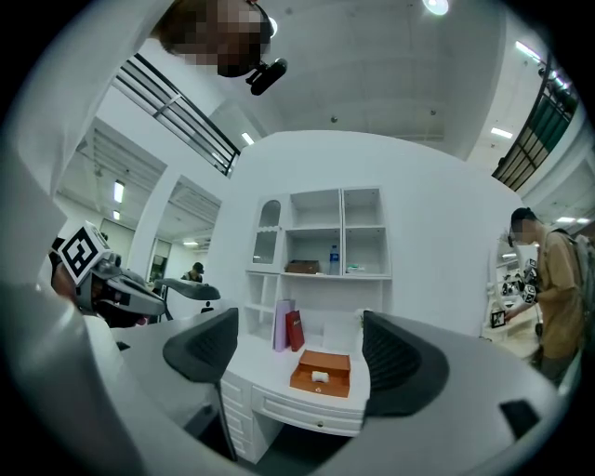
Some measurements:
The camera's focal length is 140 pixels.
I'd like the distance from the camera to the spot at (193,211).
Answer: 98.9 in
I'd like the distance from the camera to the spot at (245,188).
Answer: 75.3 in
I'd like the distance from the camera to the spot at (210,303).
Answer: 43.8 in
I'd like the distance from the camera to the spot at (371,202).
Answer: 42.2 in
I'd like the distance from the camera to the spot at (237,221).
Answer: 68.0 in
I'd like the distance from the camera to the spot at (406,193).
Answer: 40.3 in
